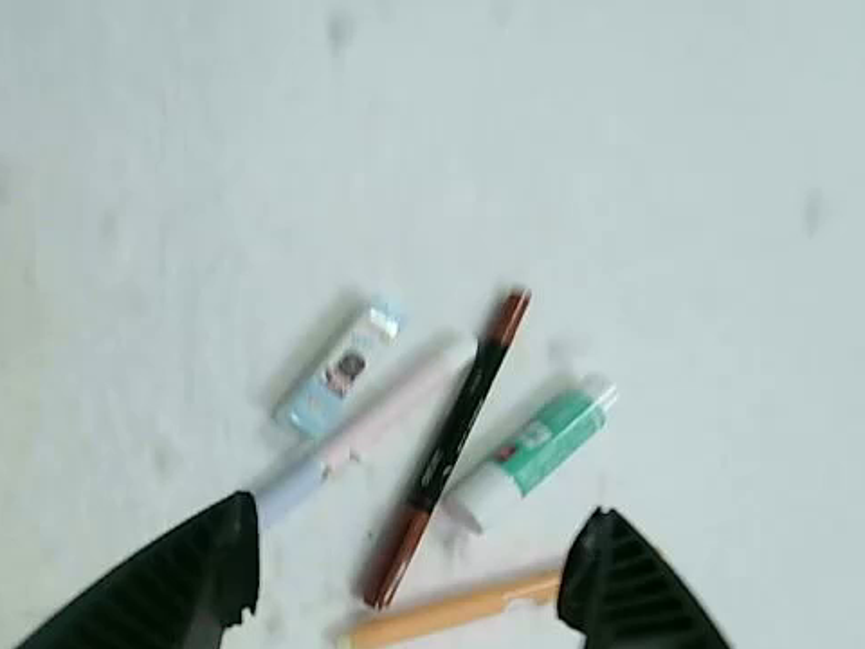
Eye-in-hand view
Input: With y measured upward from the image's bottom edge, is the y of the slim brown pen at (537, 586) greater than the y of the green-and-white tube?
Output: No
Input: Held up as a printed transparency and seen from its printed side, which side of the slim brown pen at (537, 586) would the brown-and-black pen at (390, 566) be on, right or left?
Output: Left
Input: Sweeping your gaze down the frame from its upper edge, which would you notice first, the green-and-white tube or the slim brown pen at (537, 586)?
Output: The green-and-white tube
Input: If the robot clears objects from left to right in the image, which does it pick first, the slim brown pen at (537, 586) or the brown-and-black pen at (390, 566)?
Output: The brown-and-black pen
